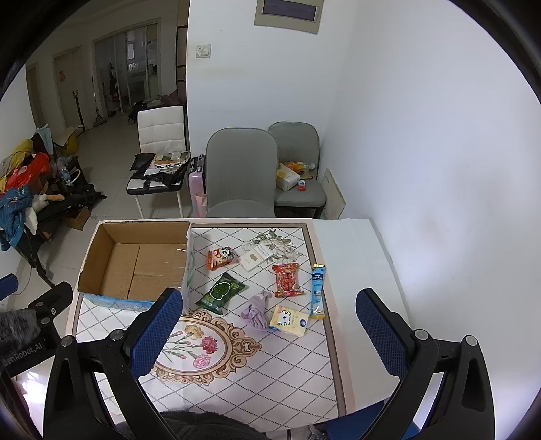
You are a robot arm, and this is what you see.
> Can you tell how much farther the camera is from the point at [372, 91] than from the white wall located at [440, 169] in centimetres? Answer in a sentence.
The point at [372, 91] sits deeper in the scene than the white wall located at [440, 169], by 28.0 centimetres.
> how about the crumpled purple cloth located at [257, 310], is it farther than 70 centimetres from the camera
no
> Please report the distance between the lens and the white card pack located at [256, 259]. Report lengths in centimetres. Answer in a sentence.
Along the camera's viewing axis, the white card pack located at [256, 259] is 64.7 centimetres out.
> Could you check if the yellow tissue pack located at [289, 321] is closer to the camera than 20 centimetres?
no
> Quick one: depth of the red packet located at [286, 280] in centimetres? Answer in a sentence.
In this image, the depth of the red packet located at [286, 280] is roughly 59.7 centimetres.
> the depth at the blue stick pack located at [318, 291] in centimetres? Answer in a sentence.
The camera is separated from the blue stick pack located at [318, 291] by 58.5 centimetres.
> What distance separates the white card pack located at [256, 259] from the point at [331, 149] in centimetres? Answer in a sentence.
The 3D distance between the white card pack located at [256, 259] and the point at [331, 149] comes to 100.6 centimetres.
